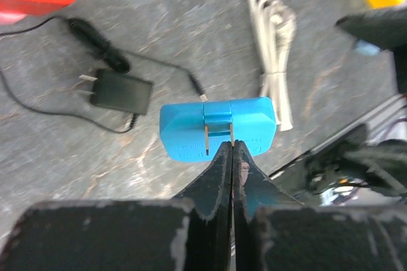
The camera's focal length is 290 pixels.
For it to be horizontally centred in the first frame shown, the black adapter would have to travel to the right.
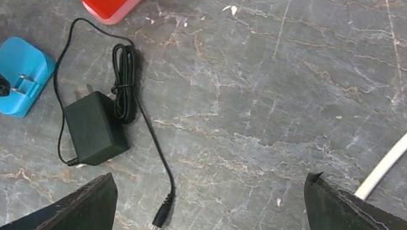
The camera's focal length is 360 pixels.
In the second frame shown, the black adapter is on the left.
